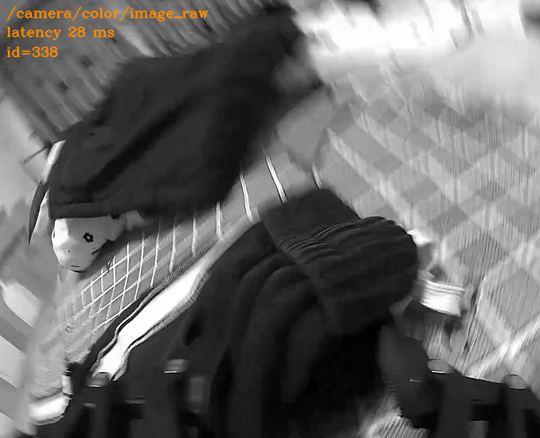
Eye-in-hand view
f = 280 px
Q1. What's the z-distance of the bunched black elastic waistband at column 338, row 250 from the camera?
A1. 0.116 m

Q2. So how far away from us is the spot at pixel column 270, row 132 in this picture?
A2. 0.444 m

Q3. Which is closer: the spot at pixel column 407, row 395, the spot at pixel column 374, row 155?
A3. The spot at pixel column 407, row 395

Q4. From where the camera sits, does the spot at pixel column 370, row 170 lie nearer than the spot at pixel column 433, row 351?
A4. No

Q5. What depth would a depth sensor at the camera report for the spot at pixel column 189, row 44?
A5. 1.817 m

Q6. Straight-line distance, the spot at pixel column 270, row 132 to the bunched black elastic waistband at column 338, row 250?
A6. 0.366 m

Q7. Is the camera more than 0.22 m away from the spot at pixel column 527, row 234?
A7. No

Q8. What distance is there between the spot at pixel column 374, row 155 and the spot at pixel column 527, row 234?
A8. 0.173 m

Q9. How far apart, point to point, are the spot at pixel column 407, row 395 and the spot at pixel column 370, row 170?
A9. 0.221 m

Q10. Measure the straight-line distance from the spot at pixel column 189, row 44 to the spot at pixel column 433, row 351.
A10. 2.369 m

